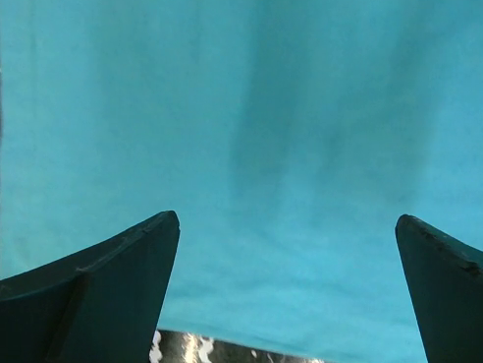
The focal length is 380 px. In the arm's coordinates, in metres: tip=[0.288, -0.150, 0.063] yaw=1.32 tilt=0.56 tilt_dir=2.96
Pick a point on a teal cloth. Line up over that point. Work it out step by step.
Teal cloth: at (297, 92)
Going straight down, the gripper lands at: (293, 184)
Error right in the image: about 0.001 m
Error up in the image: about 0.047 m
Image right, in the arm's axes = (cos(yaw), sin(yaw)) = (cos(1.32), sin(1.32)) = (0.248, 0.969)
Image up, in the arm's axes = (-sin(yaw), cos(yaw)) = (-0.969, 0.248)
Move = error right * image right + error up * image up = 0.001 * (0.248, 0.969) + 0.047 * (-0.969, 0.248) = (-0.045, 0.013) m
Target = tip + move = (0.288, -0.150) + (-0.045, 0.013) = (0.243, -0.137) m
Length of the move = sqrt((-0.045)^2 + 0.013^2) = 0.047 m
Lined up before moving (within 0.02 m)? 0.047 >= 0.02, so no
